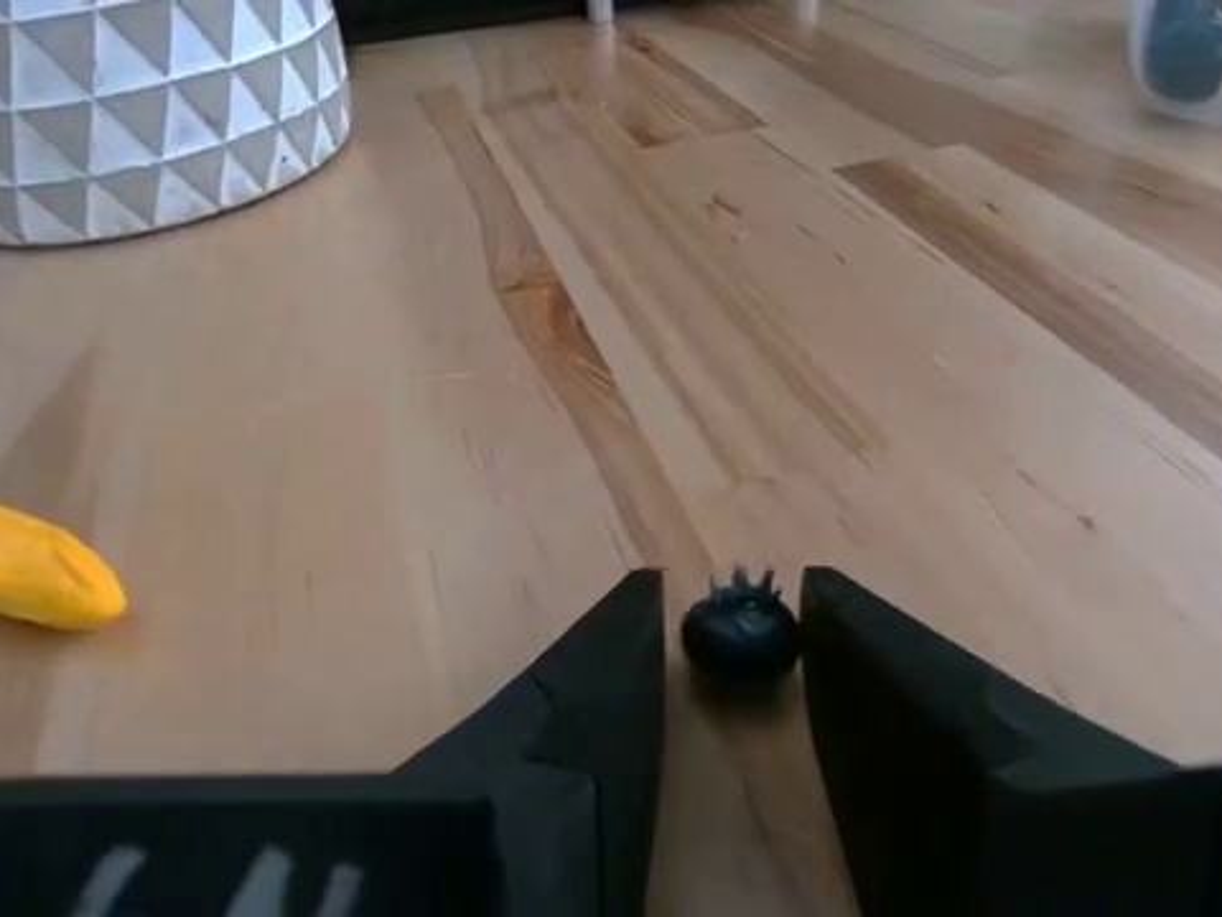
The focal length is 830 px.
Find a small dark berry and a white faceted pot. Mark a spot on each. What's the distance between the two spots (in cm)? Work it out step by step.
Small dark berry: pixel (739, 627), depth ≈ 10.1 cm
White faceted pot: pixel (92, 105), depth ≈ 19.9 cm
Difference in the image plane ≈ 18.3 cm
Depth difference = 19.9 - 10.1 = 9.8 cm
Distance = √(difference in the image plane² + depth difference²) = √(18.3² + 9.8²) = 20.8 cm
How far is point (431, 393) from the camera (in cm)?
16.0
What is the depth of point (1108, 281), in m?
0.181
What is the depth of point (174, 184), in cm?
21.7
